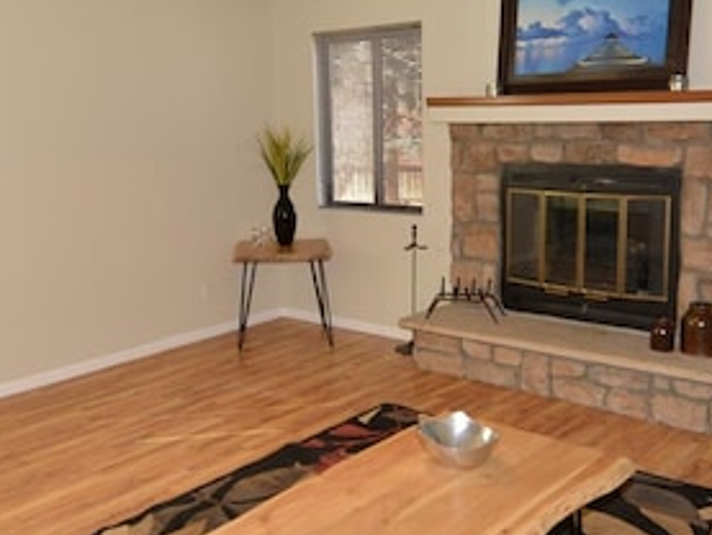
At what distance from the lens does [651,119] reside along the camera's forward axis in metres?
4.42

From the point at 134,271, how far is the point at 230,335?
944 millimetres

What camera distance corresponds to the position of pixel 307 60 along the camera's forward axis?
600cm

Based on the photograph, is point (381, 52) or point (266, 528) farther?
point (381, 52)

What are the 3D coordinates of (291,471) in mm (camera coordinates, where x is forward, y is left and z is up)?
(3753, 293, -896)

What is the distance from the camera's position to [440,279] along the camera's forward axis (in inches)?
221

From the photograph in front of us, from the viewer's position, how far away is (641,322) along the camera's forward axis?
15.5 feet

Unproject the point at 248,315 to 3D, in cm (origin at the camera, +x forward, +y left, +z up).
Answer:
(626, 82, -35)

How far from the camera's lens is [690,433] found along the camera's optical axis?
4220 millimetres

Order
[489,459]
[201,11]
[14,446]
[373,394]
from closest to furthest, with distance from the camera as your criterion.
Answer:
[489,459], [14,446], [373,394], [201,11]

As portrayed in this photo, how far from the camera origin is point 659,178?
15.0ft

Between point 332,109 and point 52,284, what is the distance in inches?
93.5

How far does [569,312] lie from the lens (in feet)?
16.4

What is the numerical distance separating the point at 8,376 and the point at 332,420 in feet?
6.41

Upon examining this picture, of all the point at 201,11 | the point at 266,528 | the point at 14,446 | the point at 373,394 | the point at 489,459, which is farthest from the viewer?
the point at 201,11

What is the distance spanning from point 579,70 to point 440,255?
1.51 m

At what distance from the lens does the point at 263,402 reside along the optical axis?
466 cm

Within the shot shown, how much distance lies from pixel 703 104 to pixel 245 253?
291 centimetres

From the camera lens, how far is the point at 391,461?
8.81 ft

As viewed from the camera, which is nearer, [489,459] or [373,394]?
[489,459]

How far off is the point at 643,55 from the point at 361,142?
2.12 m

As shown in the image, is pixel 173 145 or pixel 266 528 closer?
pixel 266 528

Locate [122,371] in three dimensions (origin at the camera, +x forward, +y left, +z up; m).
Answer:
(5.23, 1.48, -0.65)
